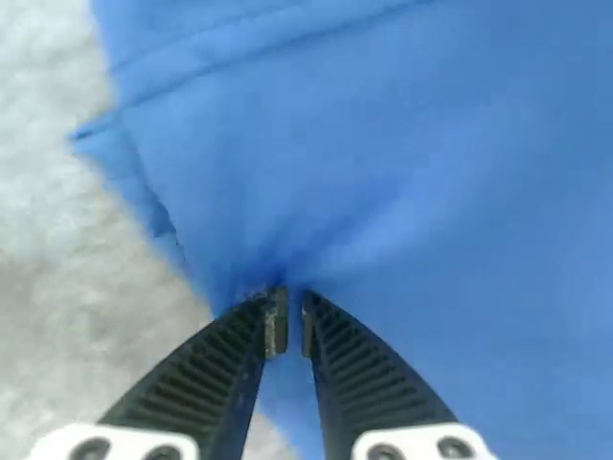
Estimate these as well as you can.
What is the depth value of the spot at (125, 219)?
11.6 centimeters or so.
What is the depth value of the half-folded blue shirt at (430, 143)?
10.8 centimeters or so.
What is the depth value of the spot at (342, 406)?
8.7 centimeters or so.
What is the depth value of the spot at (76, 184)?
11.2 centimeters or so.
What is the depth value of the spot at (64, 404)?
15.1 centimeters or so.
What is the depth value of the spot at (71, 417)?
15.4 centimeters or so.
